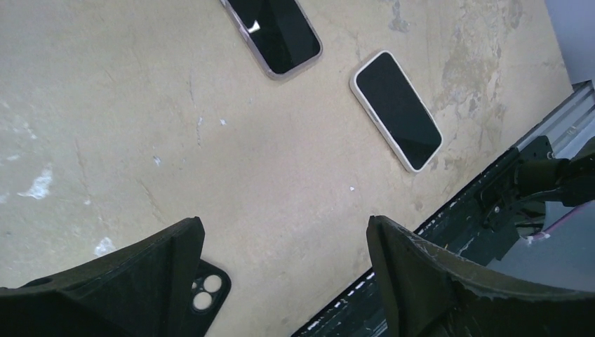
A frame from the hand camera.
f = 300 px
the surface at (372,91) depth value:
35.8 centimeters.
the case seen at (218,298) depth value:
28.8 centimeters.
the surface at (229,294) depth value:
29.6 centimeters.
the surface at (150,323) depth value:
9.5 centimeters.
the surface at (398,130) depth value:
37.4 centimeters.
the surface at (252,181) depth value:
30.8 centimeters.
